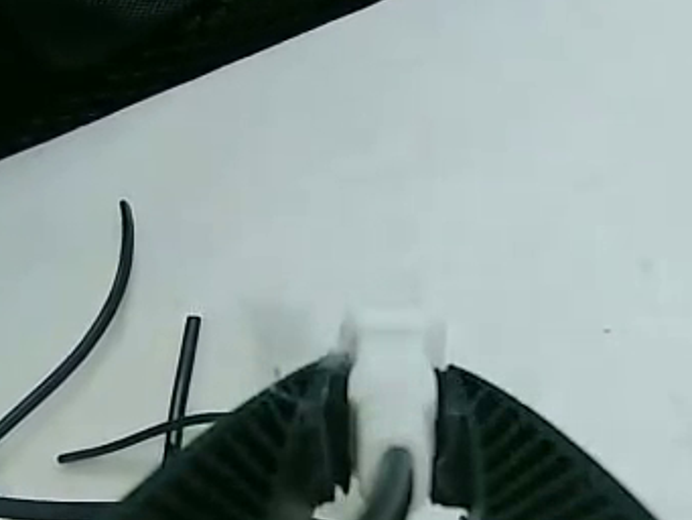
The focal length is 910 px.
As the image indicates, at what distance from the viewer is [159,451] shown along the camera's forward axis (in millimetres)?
314

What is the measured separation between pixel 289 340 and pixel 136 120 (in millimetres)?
168

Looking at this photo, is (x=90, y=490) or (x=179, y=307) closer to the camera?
(x=90, y=490)

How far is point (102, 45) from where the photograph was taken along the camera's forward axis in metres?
0.731

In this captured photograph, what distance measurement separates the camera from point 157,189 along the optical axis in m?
0.401

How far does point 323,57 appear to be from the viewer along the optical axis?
1.358 ft

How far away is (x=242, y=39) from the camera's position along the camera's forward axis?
744 millimetres

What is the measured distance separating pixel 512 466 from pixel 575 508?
1.2cm

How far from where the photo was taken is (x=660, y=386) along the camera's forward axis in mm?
256

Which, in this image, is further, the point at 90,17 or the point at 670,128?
the point at 90,17

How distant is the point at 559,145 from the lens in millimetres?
328

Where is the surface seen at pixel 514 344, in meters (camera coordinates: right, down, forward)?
(0.053, 0.027, 0.284)

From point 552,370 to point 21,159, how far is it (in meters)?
0.293

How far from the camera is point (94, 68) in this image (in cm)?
74.8

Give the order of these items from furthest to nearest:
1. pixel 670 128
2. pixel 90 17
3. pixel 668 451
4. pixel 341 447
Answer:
pixel 90 17
pixel 670 128
pixel 668 451
pixel 341 447

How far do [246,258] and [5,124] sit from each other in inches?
19.41

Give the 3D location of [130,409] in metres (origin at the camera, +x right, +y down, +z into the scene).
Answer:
(-0.075, 0.052, 0.330)
